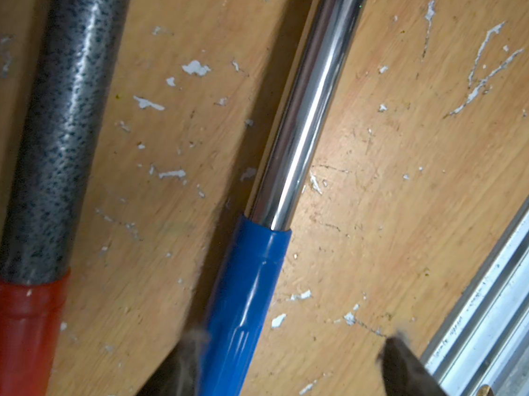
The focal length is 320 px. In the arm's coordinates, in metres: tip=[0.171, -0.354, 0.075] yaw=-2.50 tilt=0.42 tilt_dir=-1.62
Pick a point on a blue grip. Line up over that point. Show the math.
Blue grip: at (255, 256)
Where the gripper would land: (251, 280)
Gap right in the picture ≈ 0.001 m
Gap up in the picture ≈ 0.010 m
Picture right, in the arm's axes = (cos(yaw), sin(yaw)) = (cos(-2.50), sin(-2.50)) = (-0.801, -0.598)
Picture up, in the arm's axes = (-sin(yaw), cos(yaw)) = (0.598, -0.801)
Move = gap right * picture right + gap up * picture up = 0.001 * (-0.801, -0.598) + 0.010 * (0.598, -0.801) = (0.005, -0.009) m
Goal = tip + move = (0.171, -0.354) + (0.005, -0.009) = (0.176, -0.363) m
Distance to move = sqrt(0.005^2 + (-0.009)^2) = 0.010 m
Already lined up (within 0.02 m)? 0.010 < 0.02, so yes
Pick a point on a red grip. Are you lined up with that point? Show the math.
Red grip: at (11, 360)
Where the gripper would land: (251, 280)
Gap right in the picture ≈ -0.089 m
Gap up in the picture ≈ -0.014 m
Picture right, in the arm's axes = (cos(yaw), sin(yaw)) = (cos(-2.50), sin(-2.50)) = (-0.801, -0.598)
Picture up, in the arm's axes = (-sin(yaw), cos(yaw)) = (0.598, -0.801)
Move = gap right * picture right + gap up * picture up = -0.089 * (-0.801, -0.598) + (-0.014) * (0.598, -0.801) = (0.063, 0.064) m
Goal = tip + move = (0.171, -0.354) + (0.063, 0.064) = (0.234, -0.290) m
Distance to move = sqrt(0.063^2 + 0.064^2) = 0.090 m
Lined up (within 0.02 m)? 0.090 >= 0.02, so no
